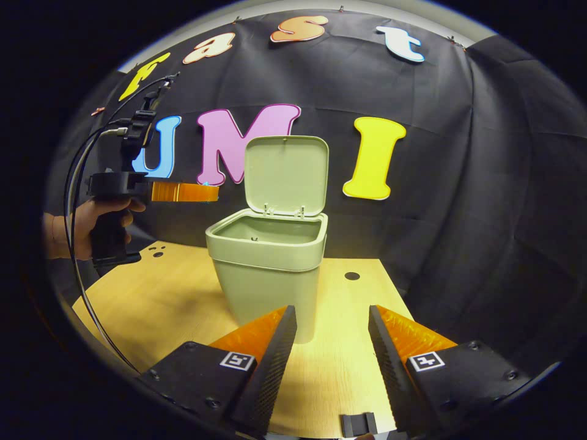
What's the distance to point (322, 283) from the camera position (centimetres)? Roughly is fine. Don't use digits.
sixty centimetres

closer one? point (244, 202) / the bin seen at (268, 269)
the bin seen at (268, 269)

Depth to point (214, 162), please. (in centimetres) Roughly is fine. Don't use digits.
sixty centimetres

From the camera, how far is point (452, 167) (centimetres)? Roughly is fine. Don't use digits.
fifty centimetres

